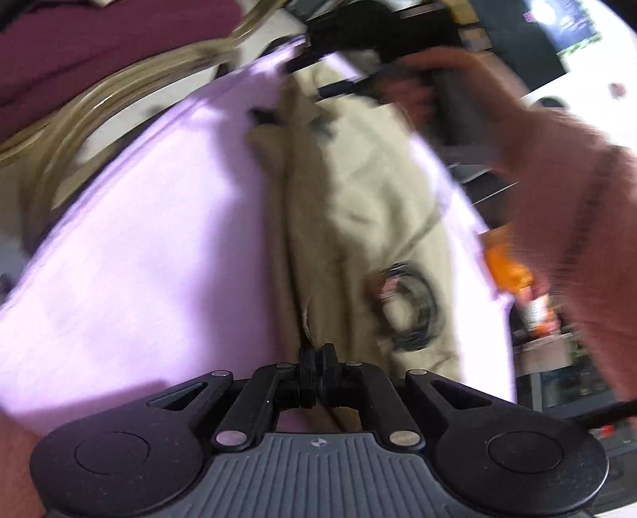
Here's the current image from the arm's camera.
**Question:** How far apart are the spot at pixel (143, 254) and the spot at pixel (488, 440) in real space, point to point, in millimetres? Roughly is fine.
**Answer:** 155

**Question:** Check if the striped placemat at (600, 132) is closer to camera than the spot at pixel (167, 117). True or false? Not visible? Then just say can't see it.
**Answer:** can't see it

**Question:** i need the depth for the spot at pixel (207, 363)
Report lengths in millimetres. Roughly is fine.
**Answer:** 133

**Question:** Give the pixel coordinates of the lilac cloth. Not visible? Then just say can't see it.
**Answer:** (159, 239)

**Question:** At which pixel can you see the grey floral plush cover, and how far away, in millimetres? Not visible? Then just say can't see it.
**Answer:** can't see it

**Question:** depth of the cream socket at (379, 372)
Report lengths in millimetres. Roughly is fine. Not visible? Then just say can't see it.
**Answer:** can't see it

